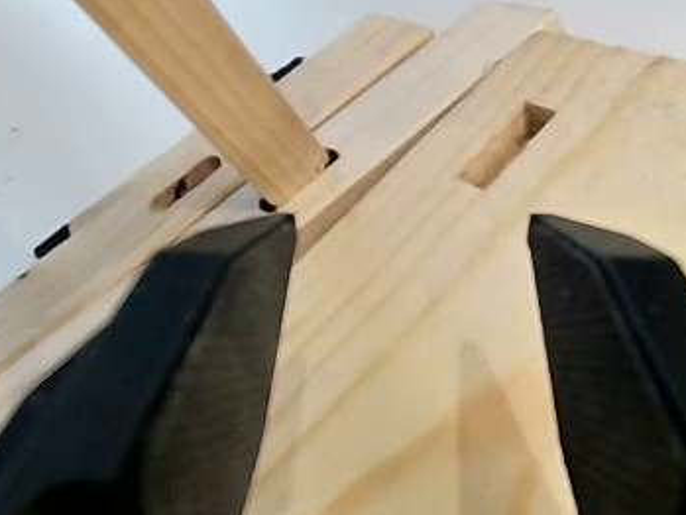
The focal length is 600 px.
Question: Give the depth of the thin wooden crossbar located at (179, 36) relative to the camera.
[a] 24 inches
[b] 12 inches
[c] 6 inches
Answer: c

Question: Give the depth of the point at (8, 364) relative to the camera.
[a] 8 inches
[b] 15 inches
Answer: a

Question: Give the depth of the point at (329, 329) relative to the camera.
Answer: 6 inches

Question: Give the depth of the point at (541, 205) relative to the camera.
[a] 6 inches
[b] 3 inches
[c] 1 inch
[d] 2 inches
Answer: a

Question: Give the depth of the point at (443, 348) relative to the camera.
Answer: 5 inches

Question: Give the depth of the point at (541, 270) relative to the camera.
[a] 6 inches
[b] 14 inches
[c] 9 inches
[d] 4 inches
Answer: d

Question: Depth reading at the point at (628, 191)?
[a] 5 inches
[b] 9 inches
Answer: a

